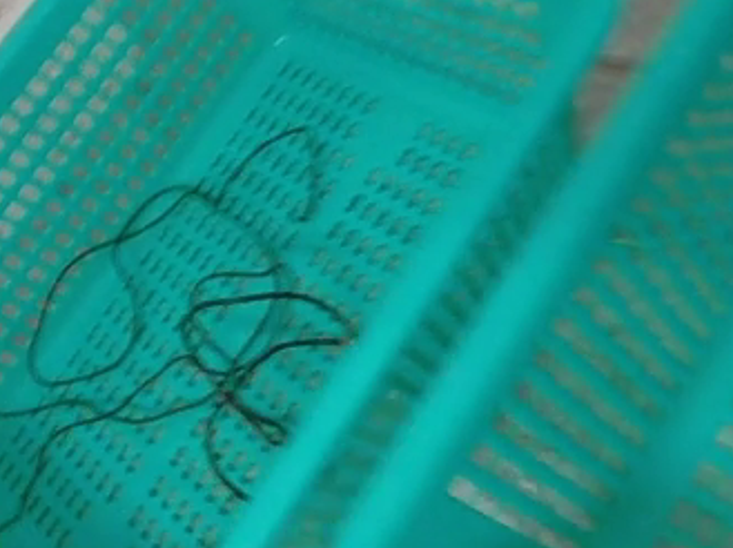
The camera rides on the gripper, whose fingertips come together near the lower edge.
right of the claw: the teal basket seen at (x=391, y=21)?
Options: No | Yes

No

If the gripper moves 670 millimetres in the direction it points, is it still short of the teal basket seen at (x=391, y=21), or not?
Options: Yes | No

No

